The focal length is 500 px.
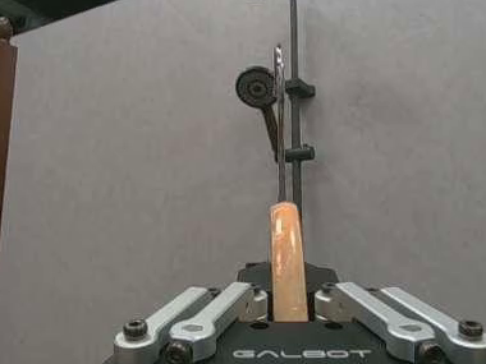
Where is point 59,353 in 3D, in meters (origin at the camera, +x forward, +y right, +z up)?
(1.734, -0.622, -0.581)

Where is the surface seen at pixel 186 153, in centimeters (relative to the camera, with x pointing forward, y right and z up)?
(162.1, -18.3, 9.2)

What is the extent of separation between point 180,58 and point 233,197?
0.543m

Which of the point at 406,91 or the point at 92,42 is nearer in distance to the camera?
the point at 406,91

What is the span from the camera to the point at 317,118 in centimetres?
141.1

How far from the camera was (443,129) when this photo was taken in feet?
4.045

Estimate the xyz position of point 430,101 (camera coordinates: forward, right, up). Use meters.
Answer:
(1.258, 0.480, 0.207)

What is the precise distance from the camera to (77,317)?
67.84 inches

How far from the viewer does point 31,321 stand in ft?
5.997

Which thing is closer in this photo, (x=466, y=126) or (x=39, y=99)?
(x=466, y=126)

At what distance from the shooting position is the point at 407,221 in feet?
4.068

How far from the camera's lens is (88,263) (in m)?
1.740

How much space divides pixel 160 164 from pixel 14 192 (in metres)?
0.682

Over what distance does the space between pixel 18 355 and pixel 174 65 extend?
117.5cm

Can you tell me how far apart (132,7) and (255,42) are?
0.575 meters

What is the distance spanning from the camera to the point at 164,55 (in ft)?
5.718

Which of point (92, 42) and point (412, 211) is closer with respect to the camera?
point (412, 211)

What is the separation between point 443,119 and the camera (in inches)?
48.67

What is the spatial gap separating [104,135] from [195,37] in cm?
48.3

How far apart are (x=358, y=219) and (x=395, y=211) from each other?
98 millimetres

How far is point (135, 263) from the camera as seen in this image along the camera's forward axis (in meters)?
1.642

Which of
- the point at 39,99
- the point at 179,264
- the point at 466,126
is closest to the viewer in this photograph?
the point at 466,126

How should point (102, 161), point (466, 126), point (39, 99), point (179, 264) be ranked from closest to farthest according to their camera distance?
point (466, 126) < point (179, 264) < point (102, 161) < point (39, 99)
